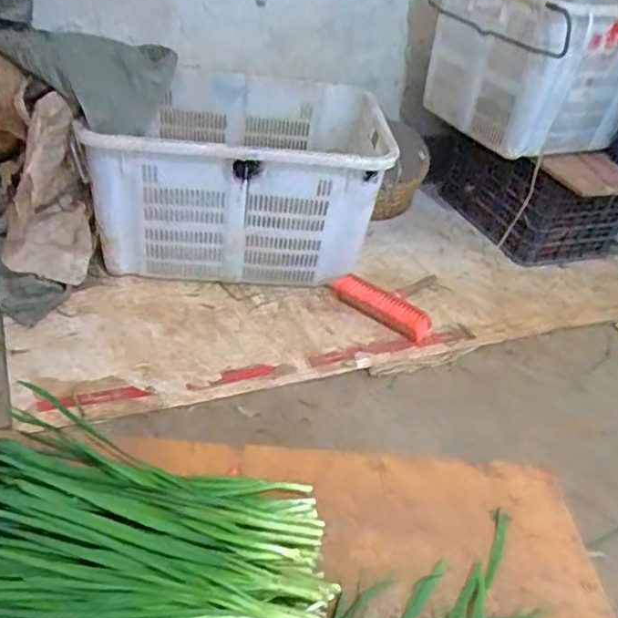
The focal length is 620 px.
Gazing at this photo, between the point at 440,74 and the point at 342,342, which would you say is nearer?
the point at 342,342

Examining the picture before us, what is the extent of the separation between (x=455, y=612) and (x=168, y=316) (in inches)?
38.90

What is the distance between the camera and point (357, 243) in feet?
4.876

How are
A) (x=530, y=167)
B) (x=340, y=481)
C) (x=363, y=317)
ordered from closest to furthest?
1. (x=340, y=481)
2. (x=363, y=317)
3. (x=530, y=167)

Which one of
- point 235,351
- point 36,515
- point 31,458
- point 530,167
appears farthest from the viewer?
point 530,167

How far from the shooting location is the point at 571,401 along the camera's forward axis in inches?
53.09

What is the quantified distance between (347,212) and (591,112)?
2.466ft

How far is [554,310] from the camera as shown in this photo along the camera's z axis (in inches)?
64.73

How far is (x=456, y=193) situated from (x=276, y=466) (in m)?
1.589

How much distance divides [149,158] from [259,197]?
244 mm

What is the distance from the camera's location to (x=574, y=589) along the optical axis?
1.895 ft

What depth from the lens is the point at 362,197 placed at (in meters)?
1.394

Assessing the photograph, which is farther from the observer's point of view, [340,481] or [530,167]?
[530,167]

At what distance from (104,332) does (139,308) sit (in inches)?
4.14

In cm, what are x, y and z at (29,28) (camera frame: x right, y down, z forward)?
(-60.4, -60.2, 135.4)

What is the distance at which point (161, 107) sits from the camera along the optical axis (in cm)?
159.5

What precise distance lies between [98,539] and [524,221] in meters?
1.529

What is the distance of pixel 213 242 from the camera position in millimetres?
1426

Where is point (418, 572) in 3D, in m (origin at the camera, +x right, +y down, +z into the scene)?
(0.103, 0.249, 0.571)

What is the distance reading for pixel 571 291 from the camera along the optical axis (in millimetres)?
1739

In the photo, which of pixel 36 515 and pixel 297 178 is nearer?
pixel 36 515

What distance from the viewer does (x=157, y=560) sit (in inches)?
18.69

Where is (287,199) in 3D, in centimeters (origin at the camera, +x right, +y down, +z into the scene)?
(-4.9, -23.9, 137.6)
